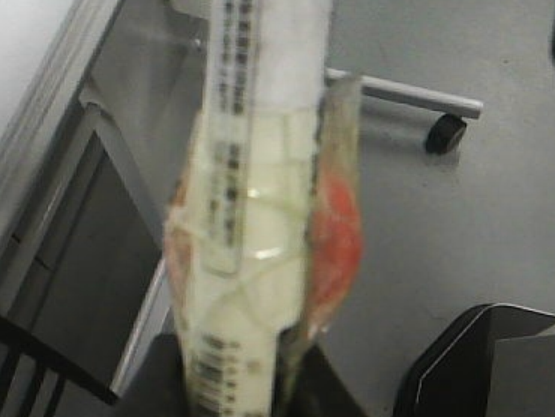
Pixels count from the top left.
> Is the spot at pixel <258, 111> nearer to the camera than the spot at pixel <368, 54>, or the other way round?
The spot at pixel <258, 111>
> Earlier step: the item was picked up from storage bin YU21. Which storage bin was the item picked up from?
It was picked up from storage bin YU21.
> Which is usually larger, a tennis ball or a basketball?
A basketball is usually larger than a tennis ball.
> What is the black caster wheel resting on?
The black caster wheel is resting on the grey floor.
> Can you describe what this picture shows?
A blurry, pale wrapped item with printed labels and a red part on one side is seen close up above a grey floor, with furniture around it.
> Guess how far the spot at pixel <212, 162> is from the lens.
3.4 inches
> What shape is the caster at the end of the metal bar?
It is round, like a small wheel.
